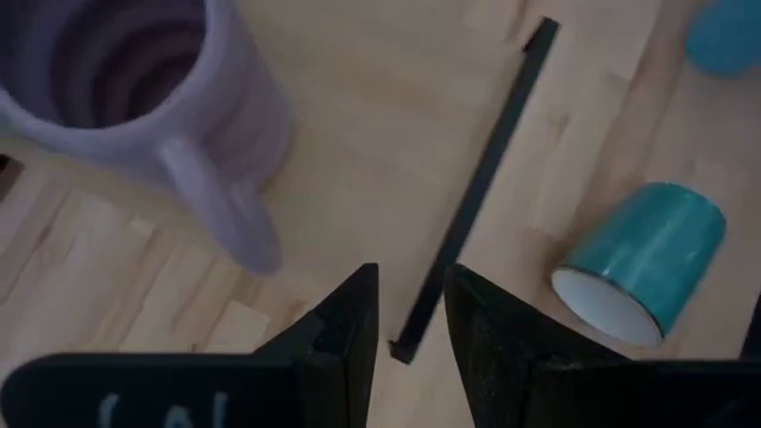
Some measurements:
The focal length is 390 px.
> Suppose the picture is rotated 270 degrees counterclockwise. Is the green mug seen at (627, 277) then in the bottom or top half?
bottom
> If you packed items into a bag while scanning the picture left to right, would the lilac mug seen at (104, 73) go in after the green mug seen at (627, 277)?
no
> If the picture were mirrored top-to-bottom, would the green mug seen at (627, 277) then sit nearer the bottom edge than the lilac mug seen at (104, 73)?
no
